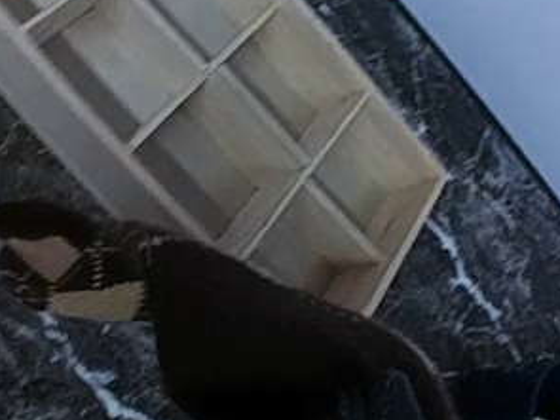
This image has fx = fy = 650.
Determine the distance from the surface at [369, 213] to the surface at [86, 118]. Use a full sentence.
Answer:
Measured in 3D, the distance from the surface at [369, 213] to the surface at [86, 118] is 19.2 cm.
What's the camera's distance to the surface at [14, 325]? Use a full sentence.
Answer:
The depth of the surface at [14, 325] is 29.7 cm.
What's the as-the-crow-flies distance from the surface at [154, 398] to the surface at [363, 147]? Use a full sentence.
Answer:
The Euclidean distance from the surface at [154, 398] to the surface at [363, 147] measures 19.7 cm.
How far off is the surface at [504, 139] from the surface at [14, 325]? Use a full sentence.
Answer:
A straight line from the surface at [14, 325] to the surface at [504, 139] would be 42.9 cm long.
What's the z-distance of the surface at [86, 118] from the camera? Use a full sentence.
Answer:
Along the camera's viewing axis, the surface at [86, 118] is 28.5 cm out.
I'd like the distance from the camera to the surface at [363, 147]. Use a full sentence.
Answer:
The photo places the surface at [363, 147] at a depth of 40.5 cm.
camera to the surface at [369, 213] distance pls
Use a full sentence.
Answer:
The photo places the surface at [369, 213] at a depth of 40.5 cm.
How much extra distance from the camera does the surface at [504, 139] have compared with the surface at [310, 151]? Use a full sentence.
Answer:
Taking the surface at [310, 151] as the reference, the surface at [504, 139] is farther away by 18.7 cm.
